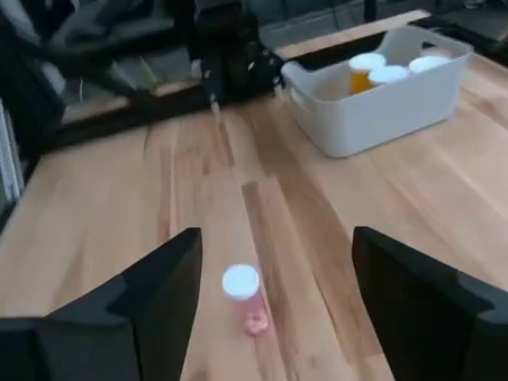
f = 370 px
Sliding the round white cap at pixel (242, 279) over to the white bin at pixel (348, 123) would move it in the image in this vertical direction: up.
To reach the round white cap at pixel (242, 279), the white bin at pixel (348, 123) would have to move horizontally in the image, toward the left.
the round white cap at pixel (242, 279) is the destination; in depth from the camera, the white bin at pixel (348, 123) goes closer
